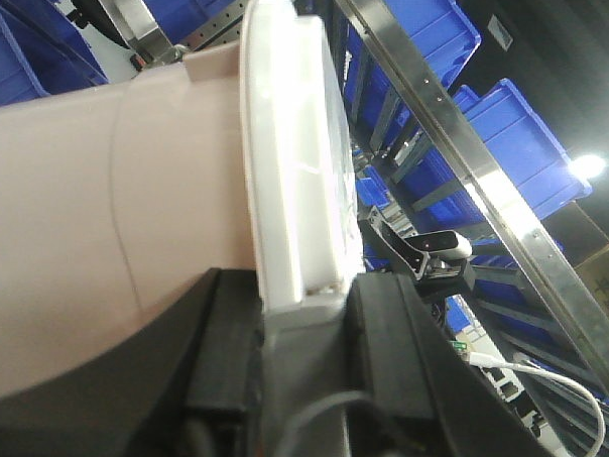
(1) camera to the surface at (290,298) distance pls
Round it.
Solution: About 0.10 metres.
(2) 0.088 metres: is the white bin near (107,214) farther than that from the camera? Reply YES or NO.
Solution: YES
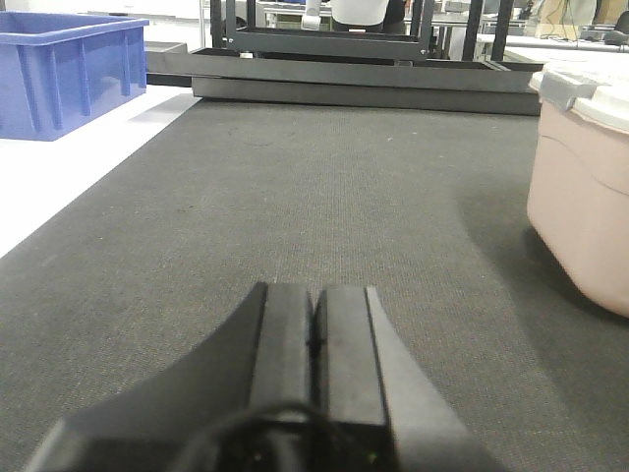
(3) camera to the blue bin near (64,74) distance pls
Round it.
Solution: About 0.76 metres.
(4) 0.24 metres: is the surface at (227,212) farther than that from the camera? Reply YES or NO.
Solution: YES
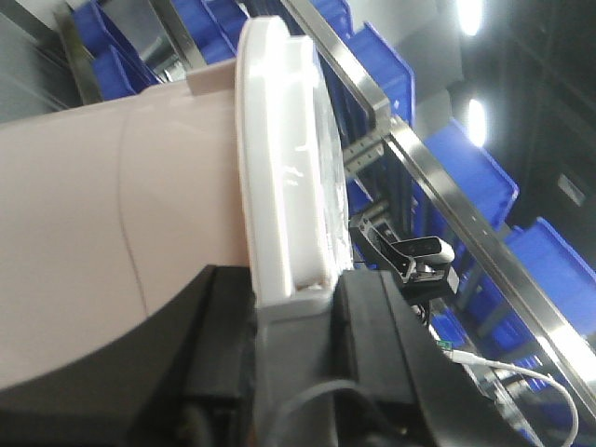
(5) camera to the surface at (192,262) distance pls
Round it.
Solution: About 0.13 metres.
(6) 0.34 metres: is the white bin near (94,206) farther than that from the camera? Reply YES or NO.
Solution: NO
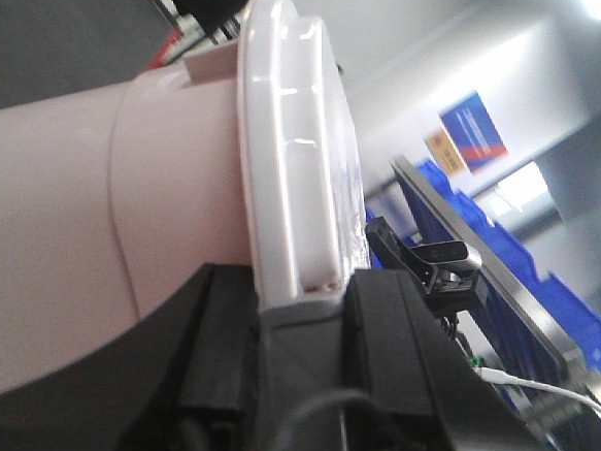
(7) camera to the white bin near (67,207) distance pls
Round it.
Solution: About 0.13 metres.
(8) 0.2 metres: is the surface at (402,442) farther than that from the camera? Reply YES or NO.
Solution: NO
